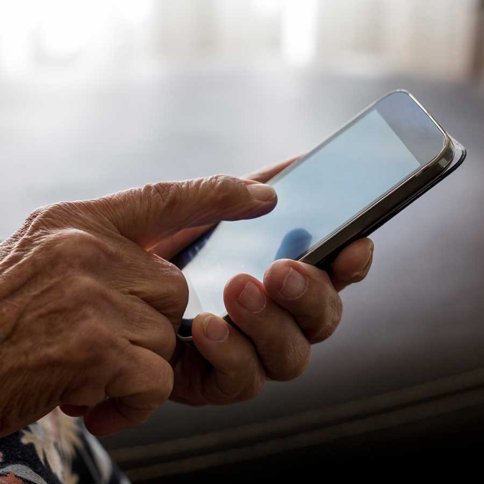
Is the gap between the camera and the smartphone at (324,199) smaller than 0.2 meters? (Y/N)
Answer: N
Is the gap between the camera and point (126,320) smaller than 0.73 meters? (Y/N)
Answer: Y
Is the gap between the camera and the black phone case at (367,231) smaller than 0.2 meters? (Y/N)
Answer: N
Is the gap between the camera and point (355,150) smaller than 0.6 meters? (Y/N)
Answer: Y
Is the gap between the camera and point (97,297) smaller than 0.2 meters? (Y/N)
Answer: N
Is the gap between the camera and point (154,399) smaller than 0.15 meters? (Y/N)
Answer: N
